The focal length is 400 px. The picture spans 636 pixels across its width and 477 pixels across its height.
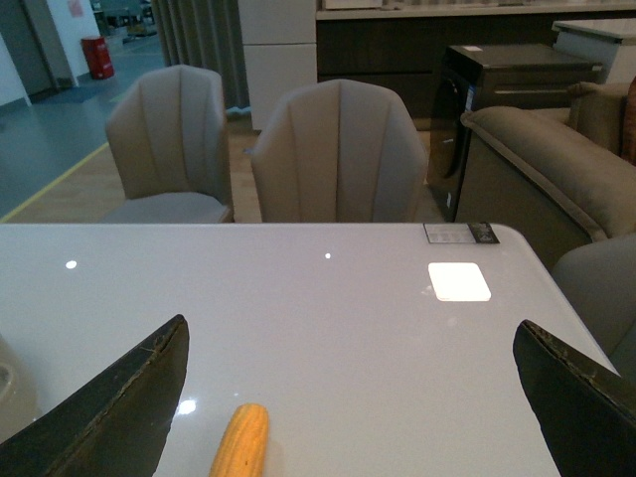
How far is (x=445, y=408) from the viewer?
0.466m

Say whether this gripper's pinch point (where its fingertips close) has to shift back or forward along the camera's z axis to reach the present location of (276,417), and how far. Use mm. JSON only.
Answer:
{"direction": "forward", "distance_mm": 350}

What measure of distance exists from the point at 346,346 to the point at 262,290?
181mm

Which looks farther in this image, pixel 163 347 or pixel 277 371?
pixel 277 371

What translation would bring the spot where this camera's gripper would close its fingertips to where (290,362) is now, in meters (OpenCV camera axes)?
(-0.045, 0.136, 0.427)

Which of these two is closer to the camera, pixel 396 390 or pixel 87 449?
pixel 87 449

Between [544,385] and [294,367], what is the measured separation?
45.9 centimetres

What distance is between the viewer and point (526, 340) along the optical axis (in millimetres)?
95

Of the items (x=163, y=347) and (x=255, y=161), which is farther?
(x=255, y=161)

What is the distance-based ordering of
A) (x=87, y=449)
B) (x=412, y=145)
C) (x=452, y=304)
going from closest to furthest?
(x=87, y=449) < (x=452, y=304) < (x=412, y=145)

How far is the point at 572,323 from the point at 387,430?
13.80 inches

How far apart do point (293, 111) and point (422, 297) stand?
0.601 metres

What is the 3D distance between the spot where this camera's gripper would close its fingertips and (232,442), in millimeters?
321

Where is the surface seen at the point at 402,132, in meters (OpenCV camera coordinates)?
(0.205, -0.268, 0.957)

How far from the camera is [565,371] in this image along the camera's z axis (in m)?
0.080

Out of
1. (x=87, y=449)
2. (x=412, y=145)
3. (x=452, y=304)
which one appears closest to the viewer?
(x=87, y=449)

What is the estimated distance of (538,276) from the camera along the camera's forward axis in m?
0.684

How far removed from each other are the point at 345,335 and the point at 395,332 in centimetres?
7.3

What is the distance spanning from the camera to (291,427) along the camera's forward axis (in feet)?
1.444

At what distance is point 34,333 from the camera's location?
0.574m

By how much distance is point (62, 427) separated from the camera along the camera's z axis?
2.50 inches

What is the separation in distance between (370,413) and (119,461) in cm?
43.0

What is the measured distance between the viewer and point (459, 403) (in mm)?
471

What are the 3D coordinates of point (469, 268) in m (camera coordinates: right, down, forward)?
(0.270, 0.046, 0.704)

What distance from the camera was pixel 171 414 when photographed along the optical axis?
9.1cm

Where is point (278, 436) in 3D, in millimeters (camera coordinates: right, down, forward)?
(-43, 211, 429)

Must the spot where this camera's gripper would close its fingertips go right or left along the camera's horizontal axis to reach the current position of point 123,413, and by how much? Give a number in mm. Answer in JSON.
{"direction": "left", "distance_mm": 43}
